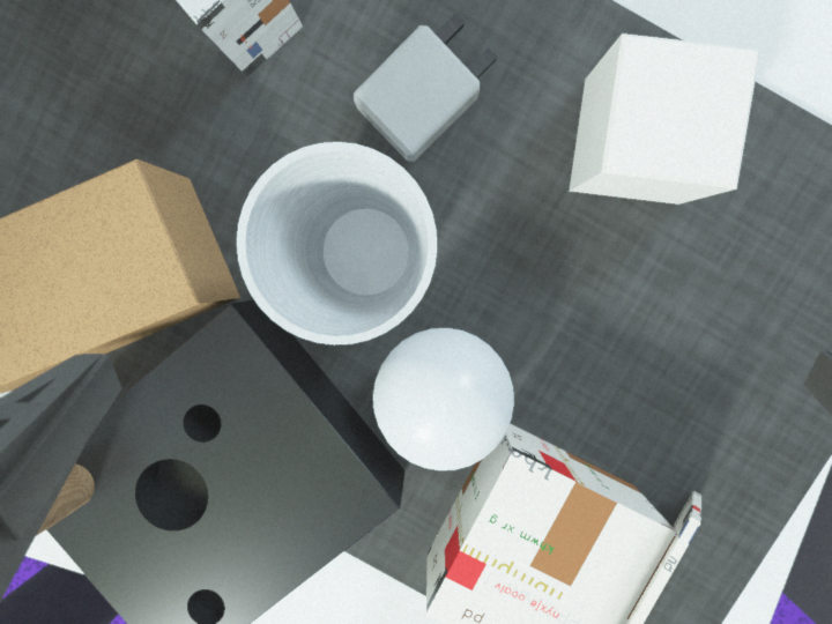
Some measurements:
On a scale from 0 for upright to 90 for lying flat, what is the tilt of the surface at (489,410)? 54°
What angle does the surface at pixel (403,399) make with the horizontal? 35°
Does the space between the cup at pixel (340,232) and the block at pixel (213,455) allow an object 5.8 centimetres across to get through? No
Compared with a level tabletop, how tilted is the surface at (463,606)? 0°
